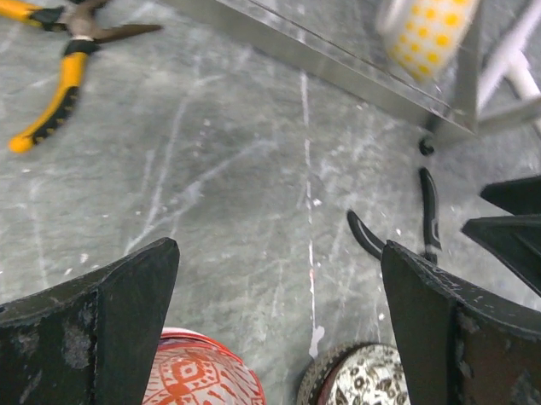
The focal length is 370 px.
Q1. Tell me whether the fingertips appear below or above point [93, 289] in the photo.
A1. Above

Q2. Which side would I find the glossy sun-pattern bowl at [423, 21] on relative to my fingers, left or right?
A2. Right

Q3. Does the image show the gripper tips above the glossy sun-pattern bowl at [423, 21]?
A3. No

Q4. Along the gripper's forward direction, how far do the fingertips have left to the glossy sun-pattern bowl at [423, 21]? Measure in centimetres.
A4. 22.6cm

